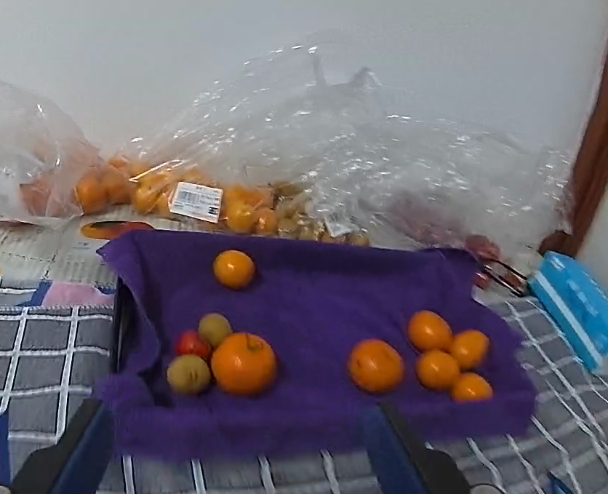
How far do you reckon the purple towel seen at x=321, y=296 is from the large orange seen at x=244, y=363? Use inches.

6.1 in

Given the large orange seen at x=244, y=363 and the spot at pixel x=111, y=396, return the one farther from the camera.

That's the large orange seen at x=244, y=363.

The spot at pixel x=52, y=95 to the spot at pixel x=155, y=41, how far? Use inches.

~5.7 in

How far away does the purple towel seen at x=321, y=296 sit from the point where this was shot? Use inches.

About 16.5 in from the camera.

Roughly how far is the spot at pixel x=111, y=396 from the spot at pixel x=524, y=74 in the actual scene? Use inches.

Estimated: 27.0 in.

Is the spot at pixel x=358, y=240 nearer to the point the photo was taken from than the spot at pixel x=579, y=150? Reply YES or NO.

YES

